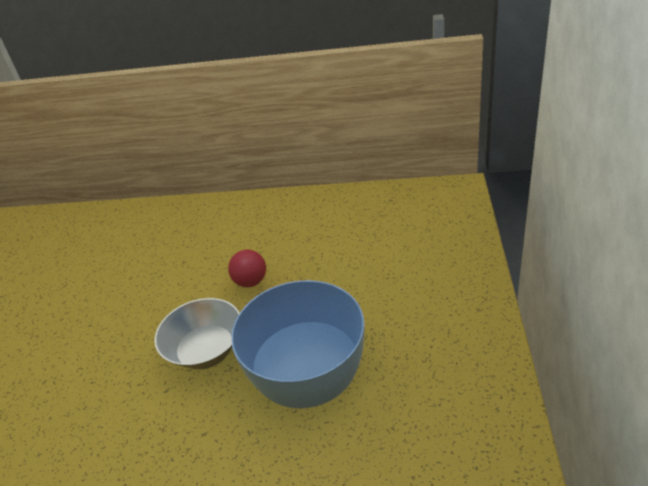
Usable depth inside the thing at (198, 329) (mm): 33 millimetres
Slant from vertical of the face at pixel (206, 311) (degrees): 30°
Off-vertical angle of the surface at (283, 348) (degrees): 90°
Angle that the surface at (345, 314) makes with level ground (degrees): 78°
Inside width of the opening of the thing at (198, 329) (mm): 113 millimetres
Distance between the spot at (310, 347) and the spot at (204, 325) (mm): 161 millimetres
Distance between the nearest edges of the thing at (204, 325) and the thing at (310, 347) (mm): 8 millimetres
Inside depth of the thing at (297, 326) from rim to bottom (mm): 66 millimetres
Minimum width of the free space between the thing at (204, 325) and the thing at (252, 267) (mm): 50 millimetres
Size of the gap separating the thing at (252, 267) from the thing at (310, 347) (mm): 81 millimetres
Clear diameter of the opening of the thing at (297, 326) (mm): 159 millimetres
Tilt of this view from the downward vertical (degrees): 51°
